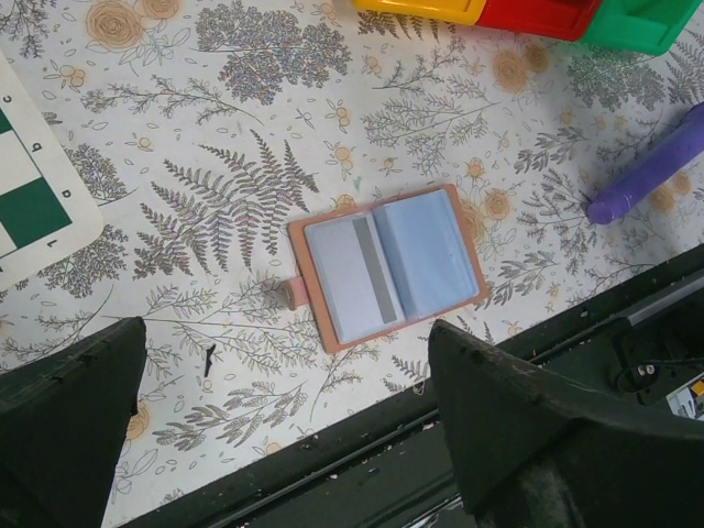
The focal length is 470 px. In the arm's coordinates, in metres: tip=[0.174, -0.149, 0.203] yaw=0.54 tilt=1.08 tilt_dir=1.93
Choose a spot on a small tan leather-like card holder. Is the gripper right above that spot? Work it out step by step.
Small tan leather-like card holder: pixel (387, 264)
Going straight down, the gripper lands at: (200, 342)
Offset right in the picture ≈ 0.145 m
Offset up in the picture ≈ 0.063 m
Picture right, in the arm's axes = (cos(yaw), sin(yaw)) = (cos(0.54), sin(0.54)) = (0.858, 0.514)
Picture up, in the arm's axes = (-sin(yaw), cos(yaw)) = (-0.514, 0.858)
Move = offset right * picture right + offset up * picture up = 0.145 * (0.858, 0.514) + 0.063 * (-0.514, 0.858) = (0.092, 0.129) m
Goal = tip + move = (0.174, -0.149) + (0.092, 0.129) = (0.266, -0.020) m
Distance to move = sqrt(0.092^2 + 0.129^2) = 0.158 m
Lined up (within 0.02 m)? 0.158 >= 0.02, so no
